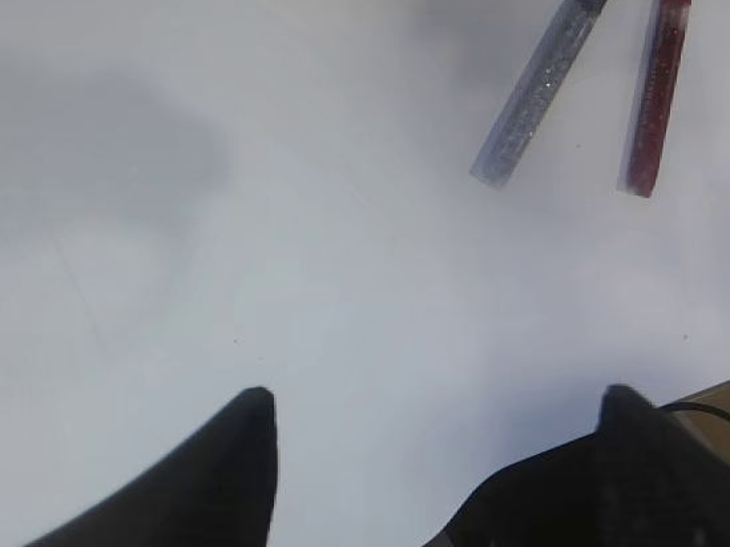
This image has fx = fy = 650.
**Estimate the left/right move needed to align the gripper with the silver glue stick at <548, 73>.
A) left: 6 centimeters B) right: 6 centimeters**
B

**In image space from the wrist cam, does the gripper go up or down toward the silver glue stick at <548, 73>?
A) down B) up**
B

**Estimate how far from the lens the silver glue stick at <548, 73> is.
A) 32 centimeters B) 16 centimeters C) 8 centimeters D) 4 centimeters**
A

